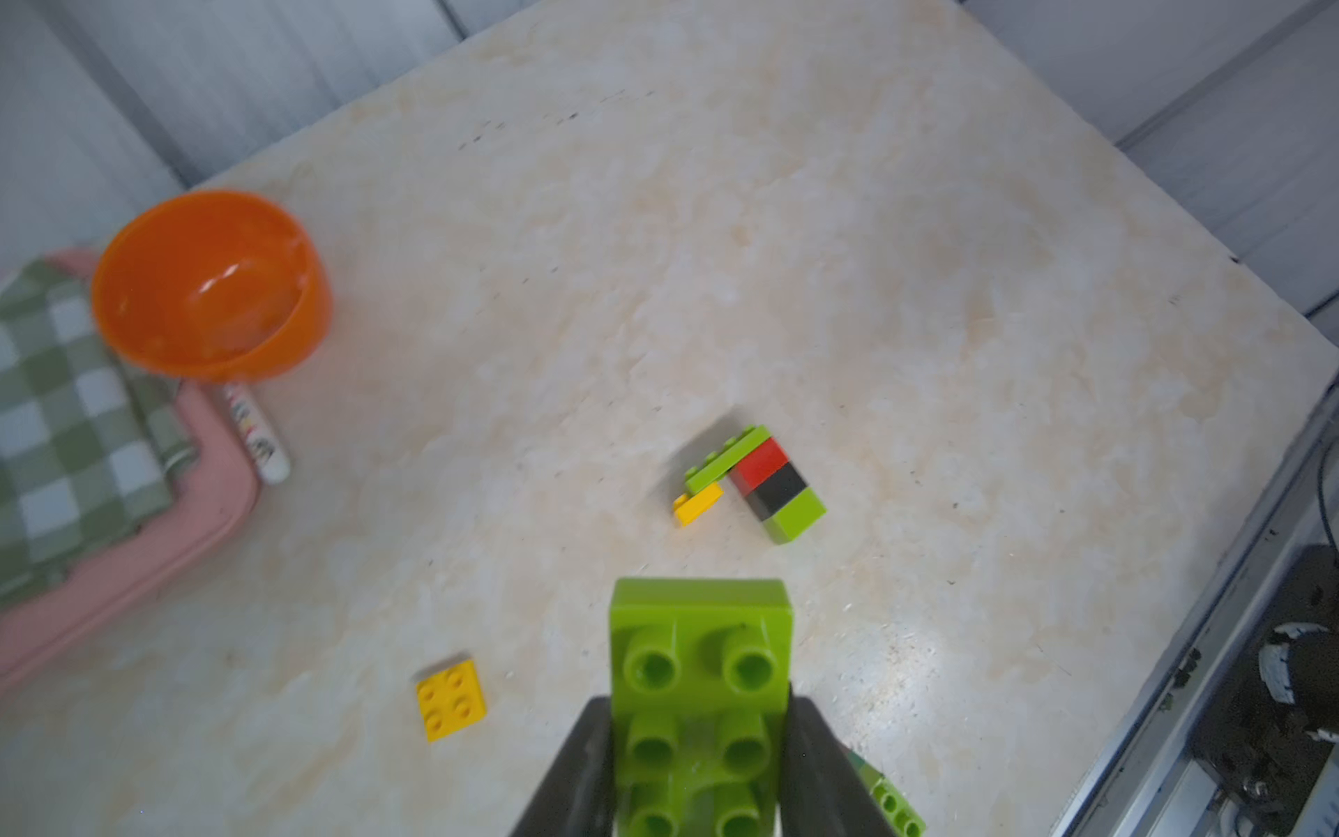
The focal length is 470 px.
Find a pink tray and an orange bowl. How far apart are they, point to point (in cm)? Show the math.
Pink tray: at (171, 538), depth ≈ 26.8 cm
Orange bowl: at (211, 286), depth ≈ 30.1 cm
Difference across the image ≈ 14.5 cm
Depth difference = 30.1 - 26.8 = 3.3 cm
Total distance = sqrt(difference across the image^2 + depth difference^2) = sqrt(14.5^2 + 3.3^2) = 14.9 cm
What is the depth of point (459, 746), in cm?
26.7
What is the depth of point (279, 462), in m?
0.29
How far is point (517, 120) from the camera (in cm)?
37.5
